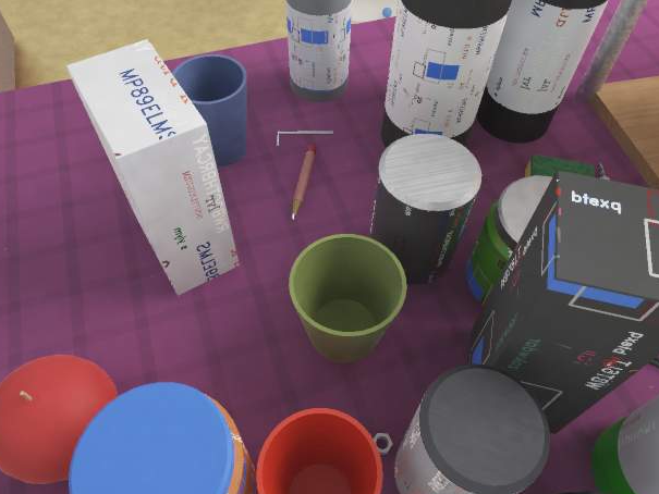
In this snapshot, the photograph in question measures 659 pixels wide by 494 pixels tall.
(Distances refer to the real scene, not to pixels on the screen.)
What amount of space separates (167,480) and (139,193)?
170mm

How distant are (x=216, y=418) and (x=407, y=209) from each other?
0.607 ft

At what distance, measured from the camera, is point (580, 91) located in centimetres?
58.4

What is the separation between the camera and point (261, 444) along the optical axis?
385mm

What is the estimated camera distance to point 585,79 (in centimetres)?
57.1

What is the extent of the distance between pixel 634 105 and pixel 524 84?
0.158 m

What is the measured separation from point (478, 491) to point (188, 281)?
275mm

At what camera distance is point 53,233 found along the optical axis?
1.582 feet

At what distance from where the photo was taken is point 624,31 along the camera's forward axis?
0.513 m

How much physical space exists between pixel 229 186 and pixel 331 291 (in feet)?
0.514

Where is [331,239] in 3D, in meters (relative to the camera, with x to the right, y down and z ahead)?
(0.002, -0.005, 0.391)

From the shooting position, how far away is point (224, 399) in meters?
0.402

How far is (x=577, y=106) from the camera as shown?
585 mm

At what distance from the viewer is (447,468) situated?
0.263m

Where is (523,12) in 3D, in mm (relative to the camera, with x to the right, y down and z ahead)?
(163, -197, 452)

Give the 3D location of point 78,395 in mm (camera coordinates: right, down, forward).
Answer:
(-154, 91, 335)

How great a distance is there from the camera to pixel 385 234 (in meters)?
0.416
